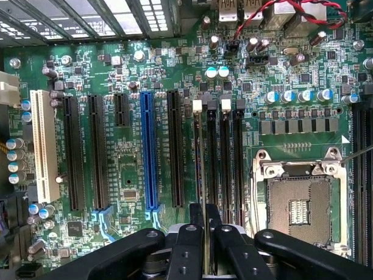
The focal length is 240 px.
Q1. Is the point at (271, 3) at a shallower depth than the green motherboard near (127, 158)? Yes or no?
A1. yes

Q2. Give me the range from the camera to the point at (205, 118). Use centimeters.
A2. 18.7 centimeters

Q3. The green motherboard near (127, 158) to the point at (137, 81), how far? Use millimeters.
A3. 61 millimeters

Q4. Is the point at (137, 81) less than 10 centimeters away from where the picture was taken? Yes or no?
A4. no

